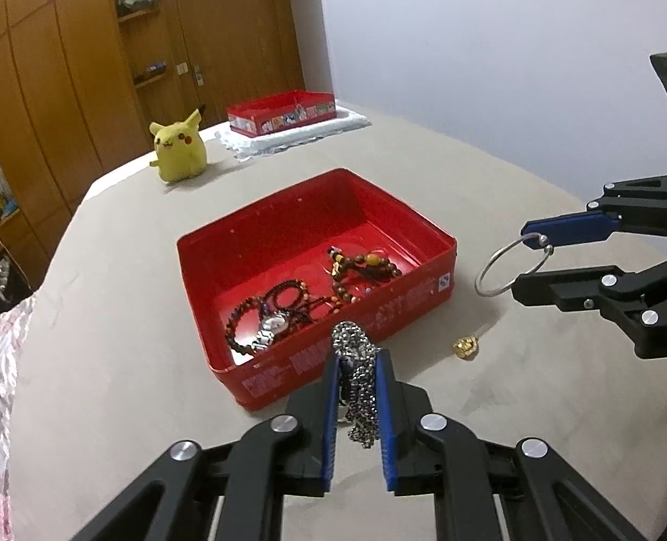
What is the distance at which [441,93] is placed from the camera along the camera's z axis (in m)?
1.291

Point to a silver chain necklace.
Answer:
(357, 382)

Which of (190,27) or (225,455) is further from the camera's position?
(190,27)

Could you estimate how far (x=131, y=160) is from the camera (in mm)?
1790

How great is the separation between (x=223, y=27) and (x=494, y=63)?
7.224ft

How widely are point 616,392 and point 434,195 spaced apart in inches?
15.15

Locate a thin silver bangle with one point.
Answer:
(510, 266)

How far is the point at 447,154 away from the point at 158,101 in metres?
2.177

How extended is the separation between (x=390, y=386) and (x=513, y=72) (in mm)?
1257

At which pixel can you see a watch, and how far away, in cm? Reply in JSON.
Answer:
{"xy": [271, 326], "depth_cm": 32.1}

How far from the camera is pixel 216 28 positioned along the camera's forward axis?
1.992 meters

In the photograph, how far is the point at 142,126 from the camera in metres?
1.719

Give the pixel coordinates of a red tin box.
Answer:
[436,254]

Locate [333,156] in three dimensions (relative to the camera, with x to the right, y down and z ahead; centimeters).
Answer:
(-0.3, -24.0, 66.5)

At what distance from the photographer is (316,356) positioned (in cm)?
27.3

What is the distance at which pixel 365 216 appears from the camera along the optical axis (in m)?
0.460

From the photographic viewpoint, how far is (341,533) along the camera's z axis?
0.182 m

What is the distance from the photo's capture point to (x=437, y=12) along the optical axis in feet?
3.343

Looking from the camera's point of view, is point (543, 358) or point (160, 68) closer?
point (543, 358)

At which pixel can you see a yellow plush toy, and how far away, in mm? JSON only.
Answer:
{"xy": [179, 146], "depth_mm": 647}

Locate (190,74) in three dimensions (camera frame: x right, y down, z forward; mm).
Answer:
(-1181, -1573, 2133)

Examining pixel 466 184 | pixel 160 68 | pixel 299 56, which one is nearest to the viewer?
pixel 466 184

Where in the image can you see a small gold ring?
(465, 347)
